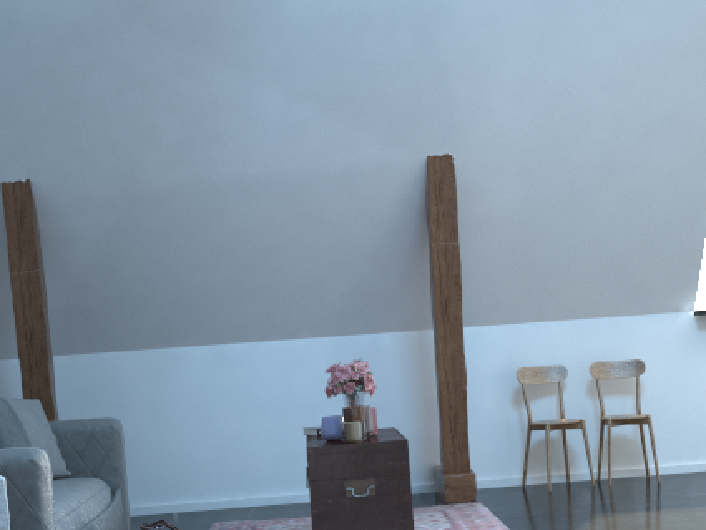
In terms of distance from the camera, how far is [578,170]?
7.97 meters

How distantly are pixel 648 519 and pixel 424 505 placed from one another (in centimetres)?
155

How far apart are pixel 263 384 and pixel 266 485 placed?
1.93 feet

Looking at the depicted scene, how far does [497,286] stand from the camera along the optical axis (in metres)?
8.43

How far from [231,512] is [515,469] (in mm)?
1675

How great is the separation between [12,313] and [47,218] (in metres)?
0.69

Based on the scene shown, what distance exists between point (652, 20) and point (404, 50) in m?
1.26

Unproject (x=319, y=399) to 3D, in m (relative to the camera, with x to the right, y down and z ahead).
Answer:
(-0.19, 0.78, 8.55)

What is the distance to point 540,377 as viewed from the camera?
8.49 meters

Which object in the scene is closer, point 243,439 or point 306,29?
point 306,29

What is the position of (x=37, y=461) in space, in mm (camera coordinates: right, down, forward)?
(-1137, 709, 5338)

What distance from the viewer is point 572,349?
861 centimetres

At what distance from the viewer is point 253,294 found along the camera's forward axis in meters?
8.34

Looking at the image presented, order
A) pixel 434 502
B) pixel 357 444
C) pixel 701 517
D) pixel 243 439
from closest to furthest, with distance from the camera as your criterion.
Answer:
pixel 357 444
pixel 701 517
pixel 434 502
pixel 243 439

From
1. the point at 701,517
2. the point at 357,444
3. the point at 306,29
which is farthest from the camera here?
the point at 306,29

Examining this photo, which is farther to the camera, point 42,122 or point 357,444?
point 42,122

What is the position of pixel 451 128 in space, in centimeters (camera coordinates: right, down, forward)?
(52, -71, 776)

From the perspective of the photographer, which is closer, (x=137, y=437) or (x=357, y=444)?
(x=357, y=444)

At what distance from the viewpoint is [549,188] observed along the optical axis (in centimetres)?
803

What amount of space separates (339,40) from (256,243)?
4.31 feet

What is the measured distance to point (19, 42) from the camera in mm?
7291

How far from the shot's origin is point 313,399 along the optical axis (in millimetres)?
8547

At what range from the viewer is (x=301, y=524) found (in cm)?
745
